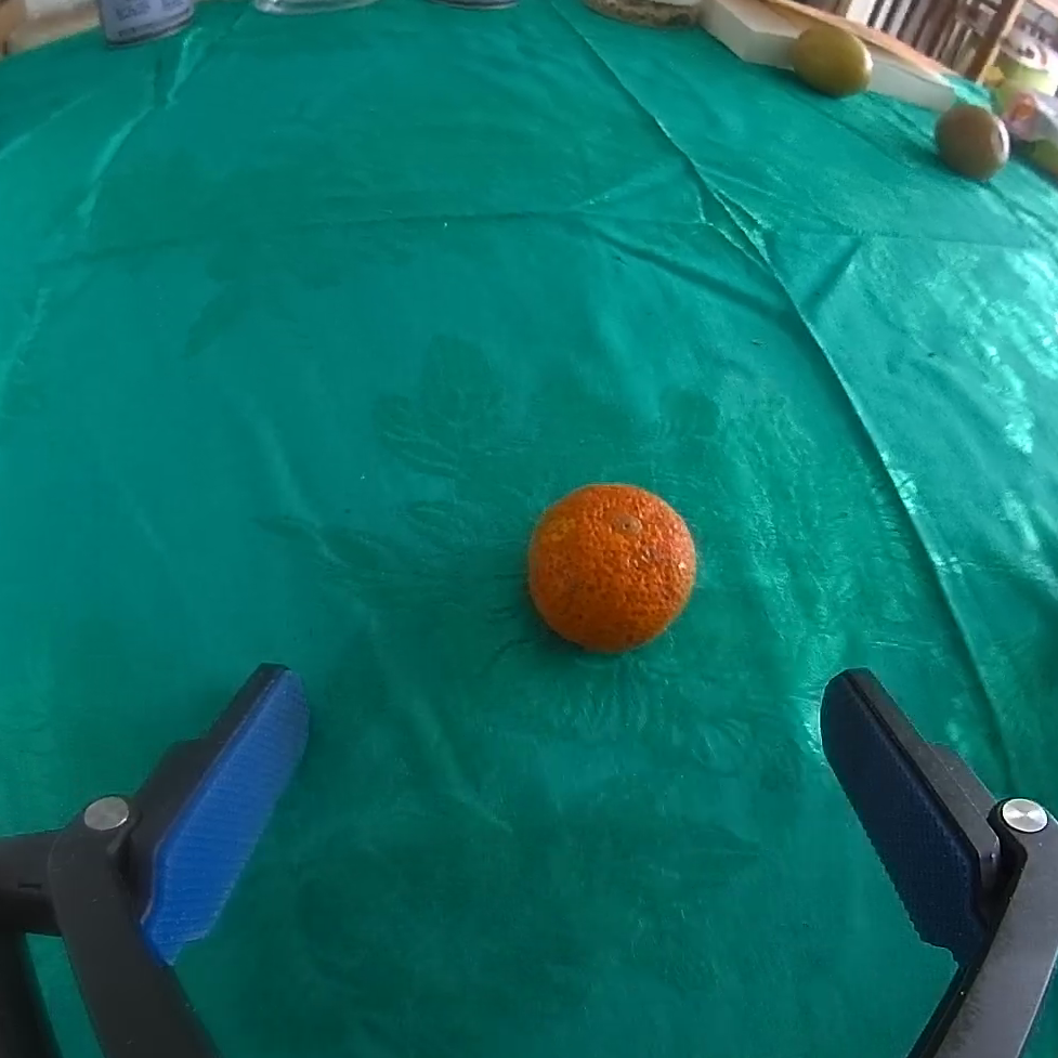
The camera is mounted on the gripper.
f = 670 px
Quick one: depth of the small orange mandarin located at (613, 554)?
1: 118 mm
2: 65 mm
1

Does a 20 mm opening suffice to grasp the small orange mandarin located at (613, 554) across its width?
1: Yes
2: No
2

